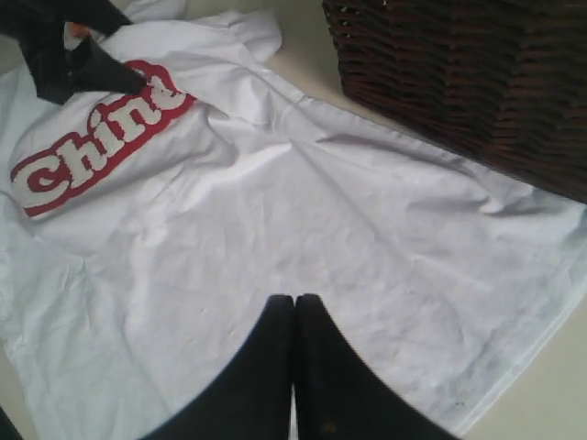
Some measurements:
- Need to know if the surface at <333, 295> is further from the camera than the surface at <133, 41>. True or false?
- false
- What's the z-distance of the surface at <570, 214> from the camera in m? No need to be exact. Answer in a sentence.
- The surface at <570, 214> sits about 0.35 m away.
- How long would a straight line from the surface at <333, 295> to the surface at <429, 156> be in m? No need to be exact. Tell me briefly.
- About 0.15 m, straight-line.
